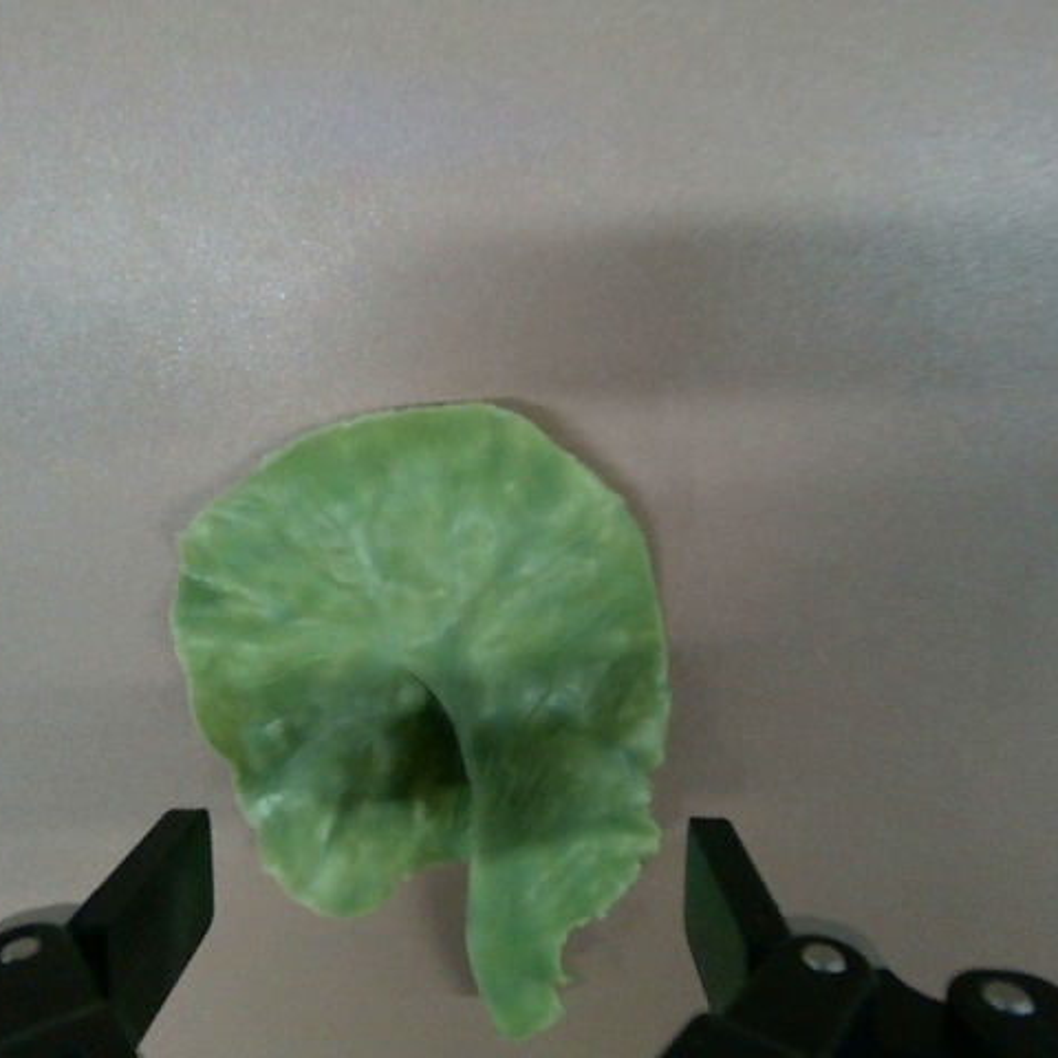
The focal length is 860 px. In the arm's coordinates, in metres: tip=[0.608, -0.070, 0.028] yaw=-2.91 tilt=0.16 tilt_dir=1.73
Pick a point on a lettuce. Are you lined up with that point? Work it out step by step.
Lettuce: at (433, 684)
Where the gripper would land: (459, 779)
Gap right in the picture ≈ -0.004 m
Gap up in the picture ≈ 0.025 m
Picture right, in the arm's axes = (cos(yaw), sin(yaw)) = (cos(-2.91), sin(-2.91)) = (-0.973, -0.230)
Picture up, in the arm's axes = (-sin(yaw), cos(yaw)) = (0.230, -0.973)
Move = gap right * picture right + gap up * picture up = -0.004 * (-0.973, -0.230) + 0.025 * (0.230, -0.973) = (0.010, -0.023) m
New position = tip + move = (0.608, -0.070) + (0.010, -0.023) = (0.618, -0.093) m
Distance to move = sqrt(0.010^2 + (-0.023)^2) = 0.025 m
Lined up (within 0.02 m)? 0.025 >= 0.02, so no
